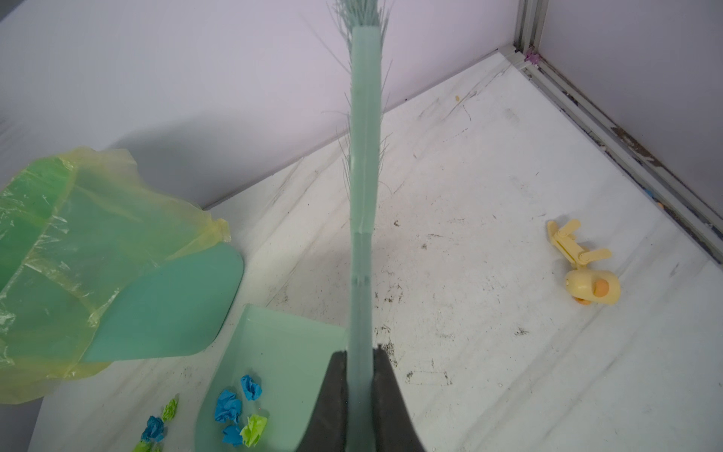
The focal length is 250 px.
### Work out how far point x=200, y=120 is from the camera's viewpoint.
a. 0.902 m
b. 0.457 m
b. 0.457 m

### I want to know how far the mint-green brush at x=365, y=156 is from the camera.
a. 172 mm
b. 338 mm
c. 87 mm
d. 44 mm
c. 87 mm

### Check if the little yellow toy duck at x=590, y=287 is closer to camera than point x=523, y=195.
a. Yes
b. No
a. Yes

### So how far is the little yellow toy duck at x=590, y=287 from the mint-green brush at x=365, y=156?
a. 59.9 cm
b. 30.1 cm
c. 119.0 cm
b. 30.1 cm

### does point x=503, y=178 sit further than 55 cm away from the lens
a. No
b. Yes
a. No

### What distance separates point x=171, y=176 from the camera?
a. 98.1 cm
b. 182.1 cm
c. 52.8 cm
c. 52.8 cm

